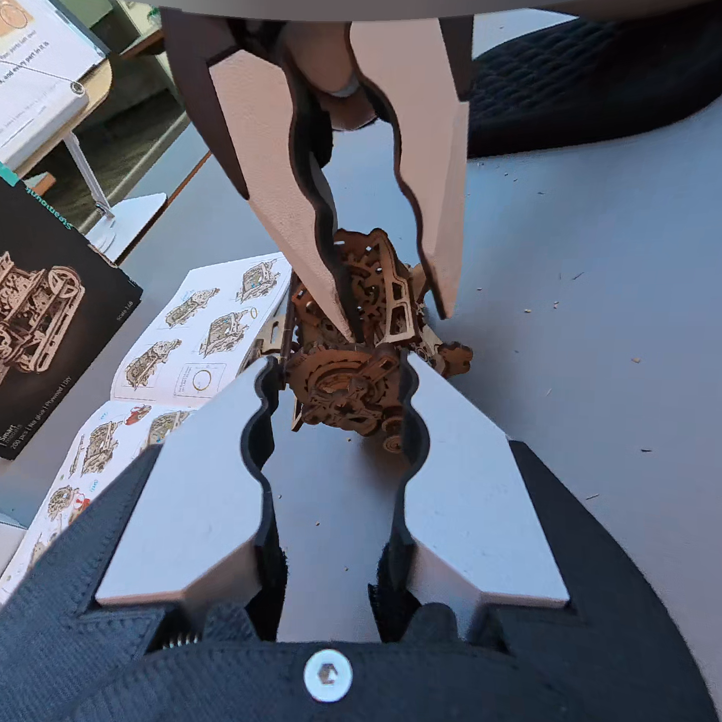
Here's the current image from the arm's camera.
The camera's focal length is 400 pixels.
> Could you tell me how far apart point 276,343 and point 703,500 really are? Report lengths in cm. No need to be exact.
16 centimetres
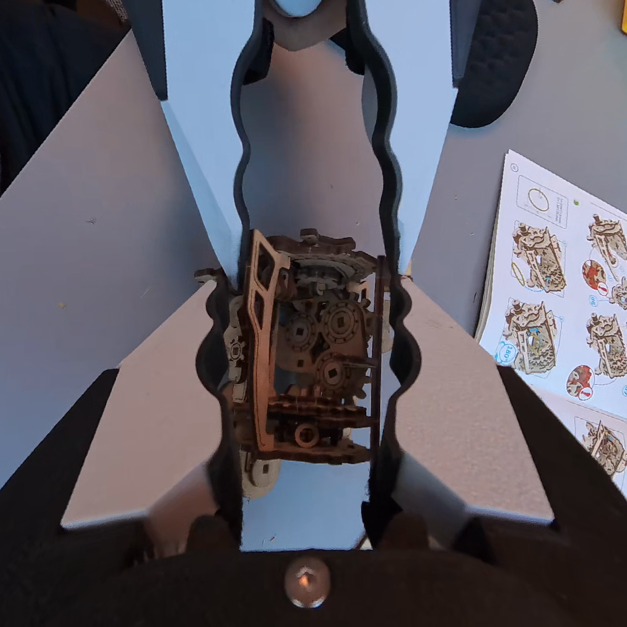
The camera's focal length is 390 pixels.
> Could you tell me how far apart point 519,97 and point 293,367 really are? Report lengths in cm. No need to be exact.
27 centimetres
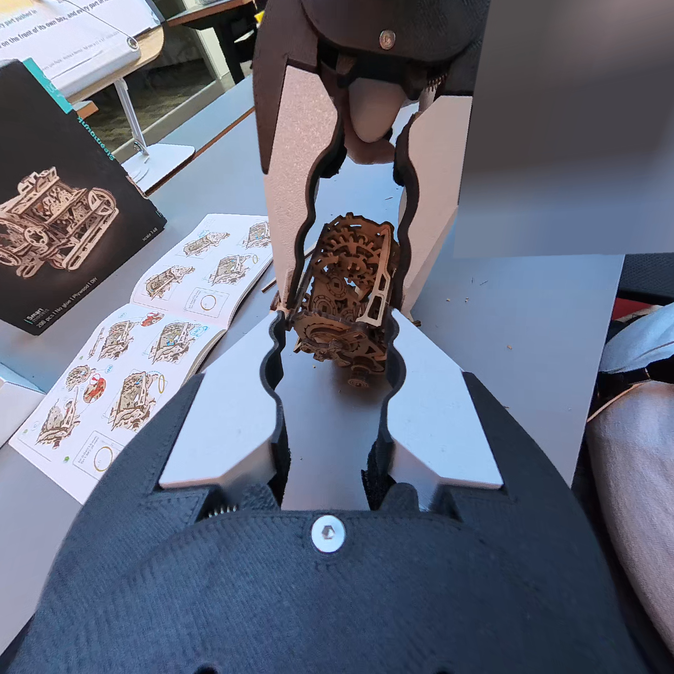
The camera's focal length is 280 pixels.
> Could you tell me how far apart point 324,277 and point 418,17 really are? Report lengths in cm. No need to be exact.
11 centimetres
